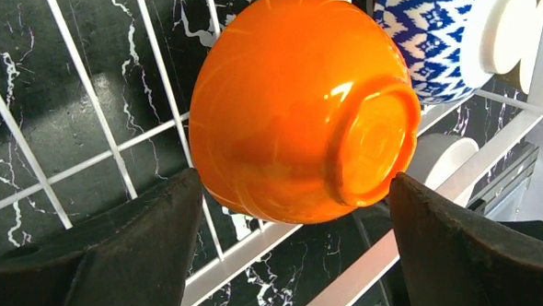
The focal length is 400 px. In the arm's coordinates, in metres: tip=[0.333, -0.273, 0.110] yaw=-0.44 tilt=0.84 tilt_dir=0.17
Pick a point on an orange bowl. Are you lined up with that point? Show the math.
Orange bowl: at (306, 111)
Where the gripper would land, going straight down: (280, 167)
Offset right in the image: about 0.011 m
Offset up in the image: about 0.022 m
Image right, in the arm's axes = (cos(yaw), sin(yaw)) = (cos(-0.44), sin(-0.44)) = (0.905, -0.426)
Image up, in the arm's axes = (-sin(yaw), cos(yaw)) = (0.426, 0.905)
Move = offset right * image right + offset up * image up = 0.011 * (0.905, -0.426) + 0.022 * (0.426, 0.905) = (0.019, 0.015) m
New position = tip + move = (0.333, -0.273) + (0.019, 0.015) = (0.352, -0.258) m
Length of the move = sqrt(0.019^2 + 0.015^2) = 0.024 m
Lined up (within 0.02 m)? 0.024 >= 0.02, so no
